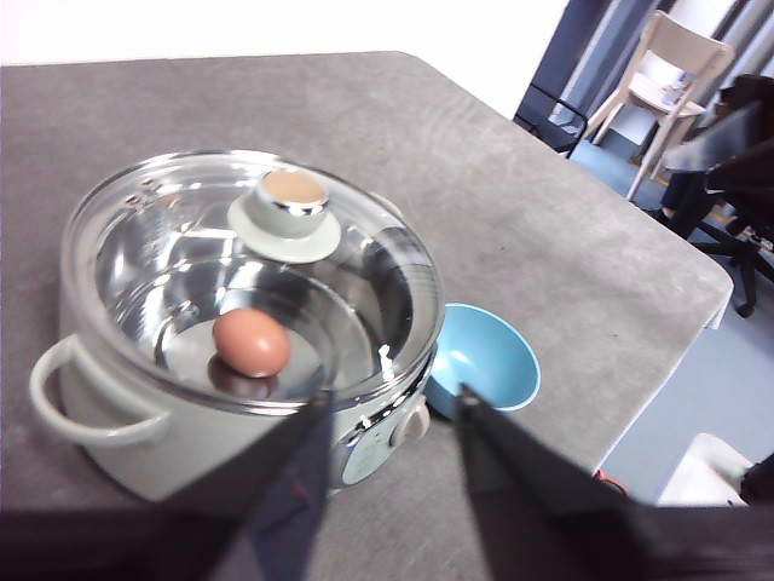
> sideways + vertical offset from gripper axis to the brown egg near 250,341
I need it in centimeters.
Left: 10 centimeters, then down: 9 centimeters
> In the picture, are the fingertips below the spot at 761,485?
No
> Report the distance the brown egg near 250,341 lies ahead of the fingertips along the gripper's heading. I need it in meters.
0.22 meters
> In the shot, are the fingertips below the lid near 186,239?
Yes
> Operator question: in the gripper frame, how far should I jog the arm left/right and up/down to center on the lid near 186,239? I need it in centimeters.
Left: 15 centimeters, then down: 3 centimeters
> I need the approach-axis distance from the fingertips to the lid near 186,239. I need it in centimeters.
28 centimeters
